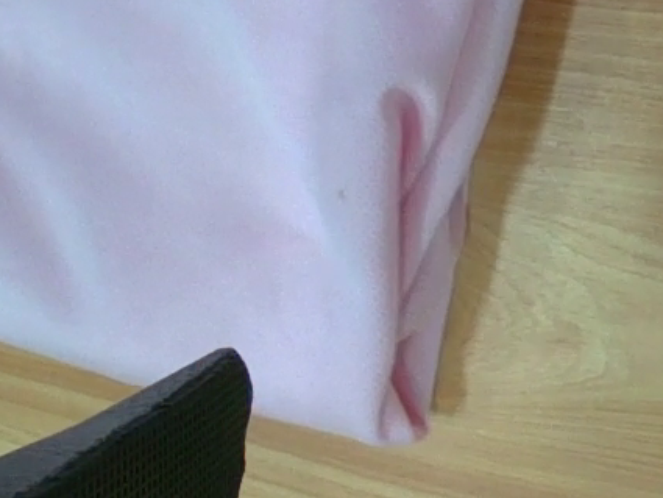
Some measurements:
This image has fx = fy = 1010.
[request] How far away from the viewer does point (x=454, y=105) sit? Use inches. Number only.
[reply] 9.5
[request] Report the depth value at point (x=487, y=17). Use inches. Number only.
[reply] 9.2
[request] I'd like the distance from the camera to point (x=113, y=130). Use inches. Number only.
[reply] 11.5
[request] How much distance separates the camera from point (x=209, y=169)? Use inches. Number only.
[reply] 11.0
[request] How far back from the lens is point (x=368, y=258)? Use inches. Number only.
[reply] 10.0
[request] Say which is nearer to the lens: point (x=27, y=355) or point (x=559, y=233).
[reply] point (x=559, y=233)
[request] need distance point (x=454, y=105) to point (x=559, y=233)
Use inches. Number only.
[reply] 1.6
